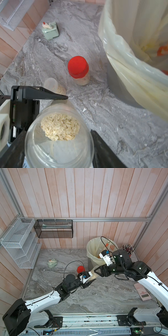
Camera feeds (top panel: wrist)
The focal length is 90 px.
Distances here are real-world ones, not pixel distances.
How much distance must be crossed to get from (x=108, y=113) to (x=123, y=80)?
0.242m

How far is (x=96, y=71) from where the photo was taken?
1.458 ft

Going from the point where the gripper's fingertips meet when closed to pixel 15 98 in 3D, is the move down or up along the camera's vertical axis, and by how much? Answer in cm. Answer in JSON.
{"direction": "up", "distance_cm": 2.5}

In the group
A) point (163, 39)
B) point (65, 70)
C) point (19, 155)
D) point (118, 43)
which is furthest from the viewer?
point (65, 70)

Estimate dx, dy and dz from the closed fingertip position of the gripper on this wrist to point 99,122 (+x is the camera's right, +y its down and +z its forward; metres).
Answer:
(0.076, 0.089, 0.296)

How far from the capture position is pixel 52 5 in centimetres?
61.7

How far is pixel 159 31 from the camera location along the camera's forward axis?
328mm

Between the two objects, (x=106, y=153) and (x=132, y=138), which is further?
(x=132, y=138)

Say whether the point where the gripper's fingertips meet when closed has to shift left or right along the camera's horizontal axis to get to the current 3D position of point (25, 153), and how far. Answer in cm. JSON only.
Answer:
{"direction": "left", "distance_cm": 2.8}

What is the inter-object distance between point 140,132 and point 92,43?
0.382 m

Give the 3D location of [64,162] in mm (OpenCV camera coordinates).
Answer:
(-18, 65, 83)

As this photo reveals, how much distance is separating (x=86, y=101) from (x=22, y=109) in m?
0.294

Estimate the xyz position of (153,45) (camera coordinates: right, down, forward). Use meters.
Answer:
(0.214, -0.116, 0.369)

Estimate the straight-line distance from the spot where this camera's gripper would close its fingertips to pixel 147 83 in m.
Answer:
0.137

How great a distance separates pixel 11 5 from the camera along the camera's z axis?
1.370 feet

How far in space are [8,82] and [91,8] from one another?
2.123 ft

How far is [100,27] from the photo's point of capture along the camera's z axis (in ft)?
0.601

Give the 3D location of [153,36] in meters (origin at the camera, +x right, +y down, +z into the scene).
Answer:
(0.196, -0.131, 0.337)

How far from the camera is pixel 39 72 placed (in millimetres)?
484

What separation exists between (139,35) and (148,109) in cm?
23.5

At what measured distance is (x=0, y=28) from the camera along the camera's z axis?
45.9 centimetres

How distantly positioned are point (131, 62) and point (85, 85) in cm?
30.2

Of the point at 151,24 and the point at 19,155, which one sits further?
the point at 151,24

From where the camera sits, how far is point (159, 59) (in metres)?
0.371

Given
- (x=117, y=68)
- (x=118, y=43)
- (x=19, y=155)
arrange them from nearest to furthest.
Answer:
(x=19, y=155) < (x=118, y=43) < (x=117, y=68)

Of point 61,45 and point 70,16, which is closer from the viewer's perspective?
point 61,45

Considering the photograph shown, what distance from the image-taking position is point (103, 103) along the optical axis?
0.405m
